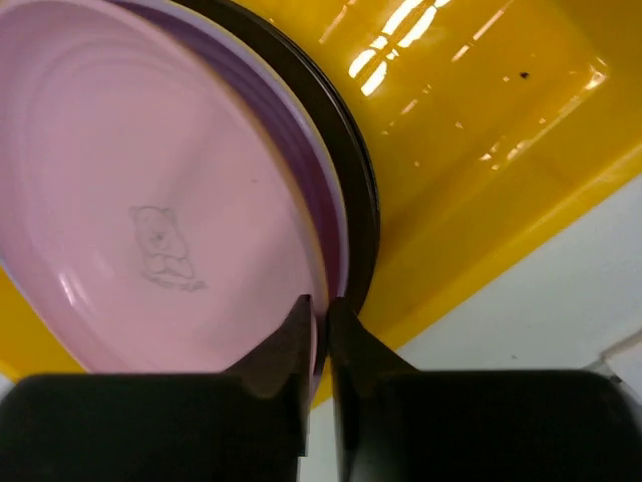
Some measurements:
The pink plate at x=151, y=201 — depth, in inches? Number only.
=> 6.5
What is the depth value of the spot at pixel x=141, y=167, in inches? Number only.
=> 6.3
Please report the distance between the lens and the steel plate at x=356, y=192. I need it in inches. Number only.
=> 6.7
What's the length of the vector from the pink plate at x=151, y=201 to the yellow bin at x=482, y=121, in inches? Number only.
=> 6.2
I'm trying to tell which is farther from the camera, the stacked lilac plate at x=288, y=151 or the yellow bin at x=482, y=121.
=> yellow bin
Is the separation between the spot at pixel x=146, y=335 and the camera under 20 inches? Yes or no?
=> yes
